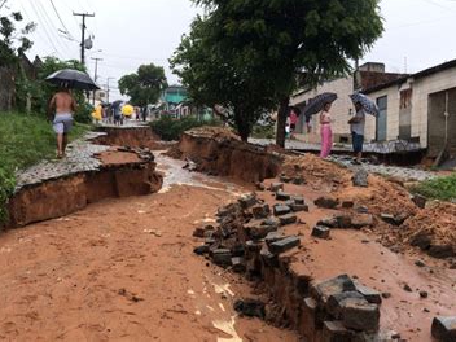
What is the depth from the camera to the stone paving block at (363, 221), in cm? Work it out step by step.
Edges: (351, 220), (374, 220)
Physical span across the line of sight ~ 26.4 cm
Span in the image = 374 - 351 = 23 px
Focal length ~ 600 px
Distance = focal length * physical span / span in the image = 600 * 26.4 / 23 = 688.7 cm
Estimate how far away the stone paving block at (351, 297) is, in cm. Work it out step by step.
Edges: (326, 309), (361, 294)
Physical span across the line of sight ~ 27.3 cm
Span in the image = sqrt((361 - 326)**2 + (309 - 294)**2) = 38 px
Distance = focal length * physical span / span in the image = 600 * 27.3 / 38 = 431.1 cm
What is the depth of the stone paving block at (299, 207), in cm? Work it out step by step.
Edges: (289, 207), (308, 208)
Physical span across the line of sight ~ 24.7 cm
Span in the image = sqrt((308 - 289)**2 + (208 - 207)**2) = 19 px
Distance = focal length * physical span / span in the image = 600 * 24.7 / 19 = 780.0 cm
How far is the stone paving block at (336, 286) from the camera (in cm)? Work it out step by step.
Edges: (313, 295), (353, 279)
Physical span across the line of sight ~ 32.3 cm
Span in the image = sqrt((353 - 313)**2 + (295 - 279)**2) = 43 px
Distance = focal length * physical span / span in the image = 600 * 32.3 / 43 = 450.7 cm
